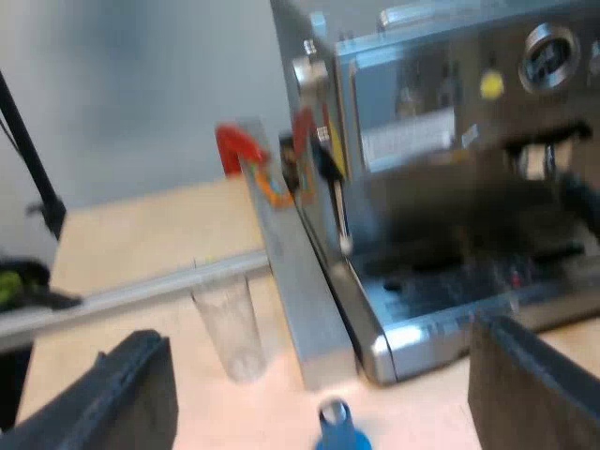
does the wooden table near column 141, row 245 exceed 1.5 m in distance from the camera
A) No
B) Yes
A)

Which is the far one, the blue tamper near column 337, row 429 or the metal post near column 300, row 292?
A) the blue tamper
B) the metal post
B)

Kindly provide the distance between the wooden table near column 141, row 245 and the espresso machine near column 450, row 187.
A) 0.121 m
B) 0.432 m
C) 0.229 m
B)

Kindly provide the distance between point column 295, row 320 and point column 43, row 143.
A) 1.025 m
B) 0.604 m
A)

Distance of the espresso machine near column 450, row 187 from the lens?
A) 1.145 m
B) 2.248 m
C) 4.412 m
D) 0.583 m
D)

